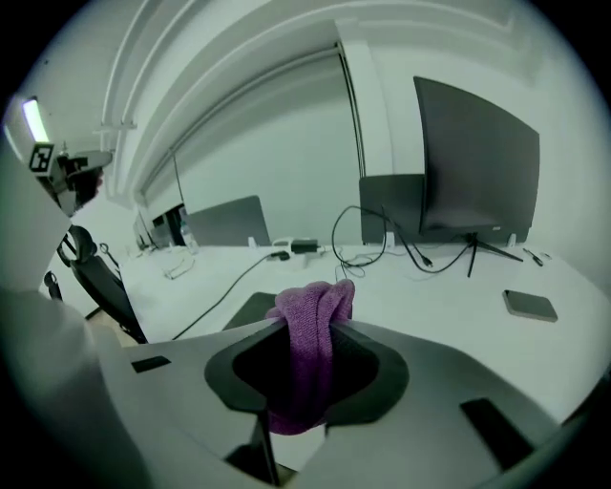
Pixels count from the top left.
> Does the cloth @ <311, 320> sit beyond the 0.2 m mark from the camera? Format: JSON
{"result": false}
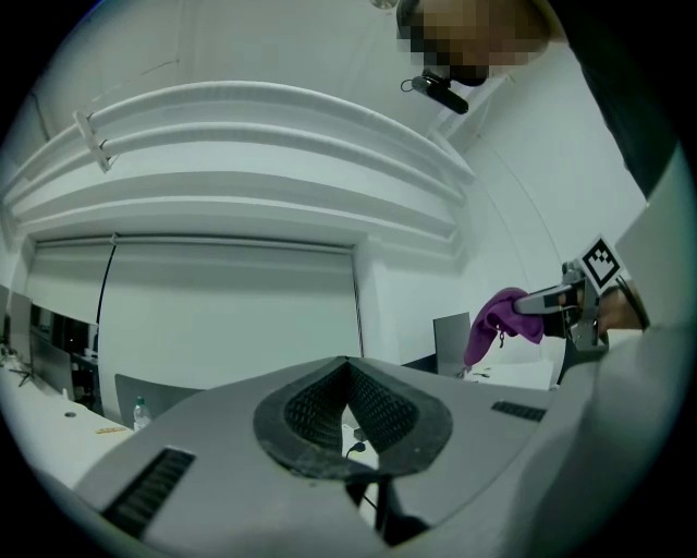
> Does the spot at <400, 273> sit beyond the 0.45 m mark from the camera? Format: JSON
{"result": true}
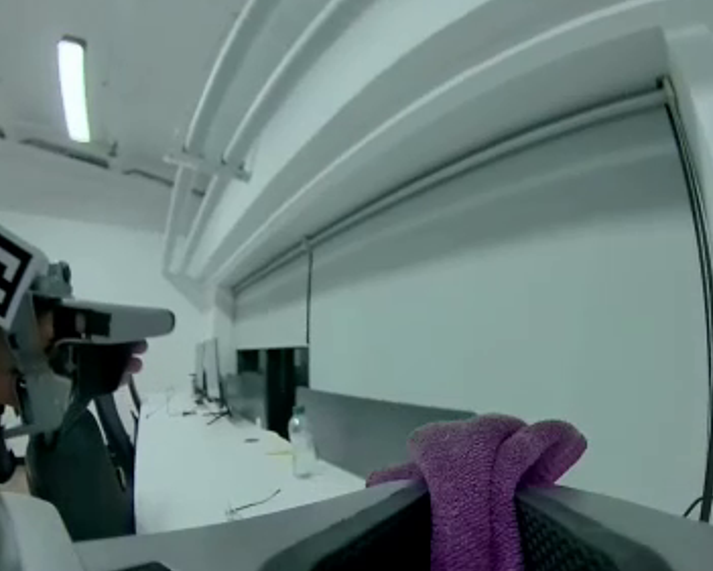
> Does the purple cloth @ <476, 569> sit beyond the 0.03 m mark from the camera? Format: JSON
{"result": true}
